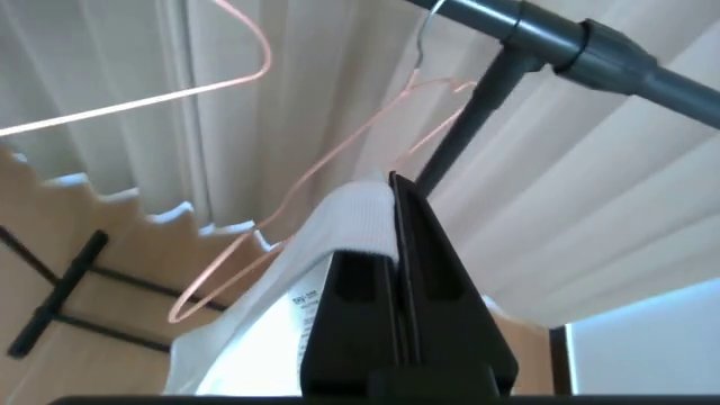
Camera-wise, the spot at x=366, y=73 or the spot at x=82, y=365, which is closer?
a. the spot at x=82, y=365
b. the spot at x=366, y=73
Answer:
b.
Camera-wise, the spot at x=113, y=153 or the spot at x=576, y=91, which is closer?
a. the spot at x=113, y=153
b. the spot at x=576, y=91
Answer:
b.
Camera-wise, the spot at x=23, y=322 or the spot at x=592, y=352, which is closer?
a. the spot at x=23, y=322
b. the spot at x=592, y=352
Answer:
a.
